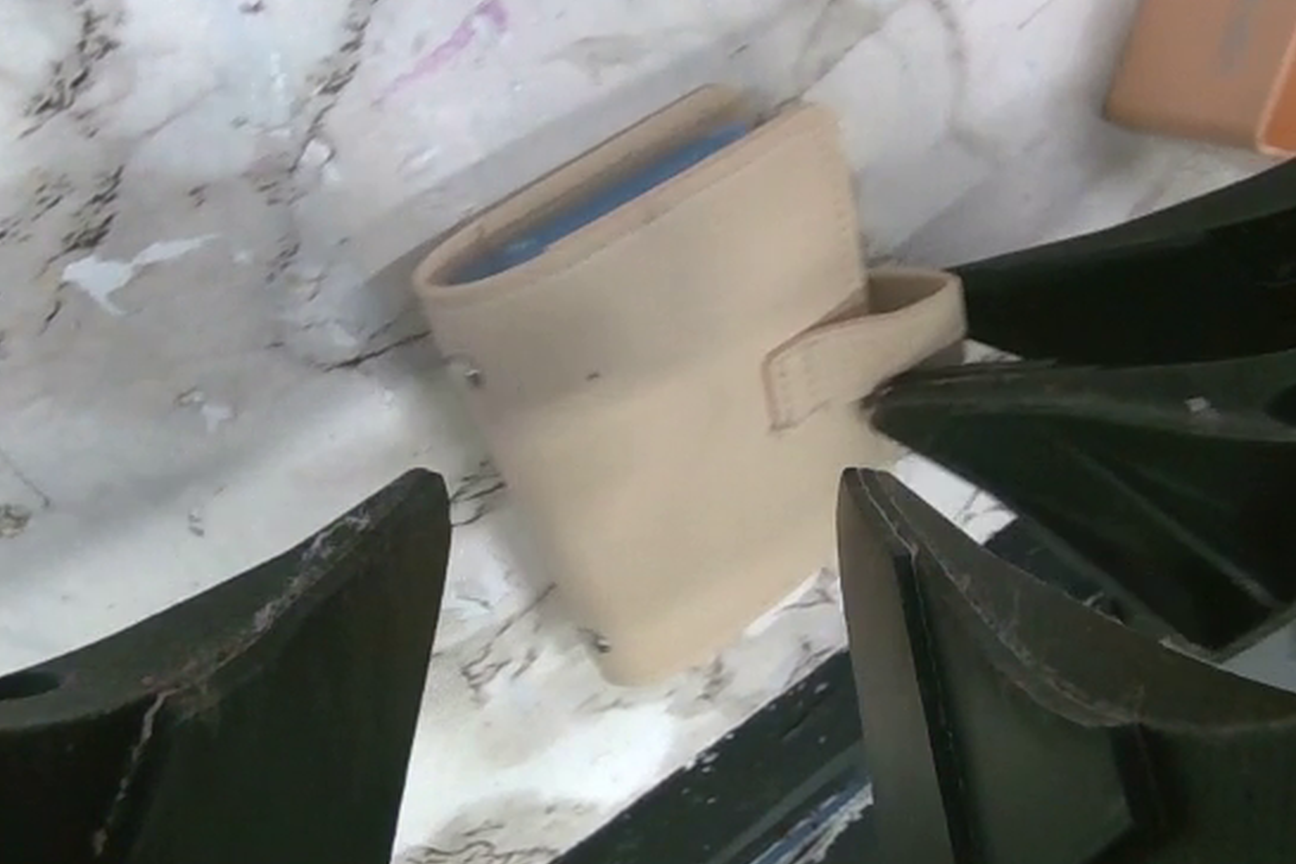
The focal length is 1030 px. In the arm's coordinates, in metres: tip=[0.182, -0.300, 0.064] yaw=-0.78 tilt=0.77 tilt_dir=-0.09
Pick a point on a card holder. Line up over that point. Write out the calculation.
Card holder: at (670, 354)
Spot straight below the gripper: (540, 413)
Gap right in the image ≈ 0.023 m
Gap up in the image ≈ 0.006 m
Image right, in the arm's axes = (cos(yaw), sin(yaw)) = (cos(-0.78), sin(-0.78)) = (0.711, -0.703)
Image up, in the arm's axes = (-sin(yaw), cos(yaw)) = (0.703, 0.711)
Move = gap right × image right + gap up × image up = 0.023 × (0.711, -0.703) + 0.006 × (0.703, 0.711) = (0.021, -0.012) m
New position = tip + move = (0.182, -0.300) + (0.021, -0.012) = (0.203, -0.312) m
Distance to move = √(0.021² + (-0.012)²) = 0.024 m
Lined up to begin with (within 0.02 m)? 0.024 ≥ 0.02, so no
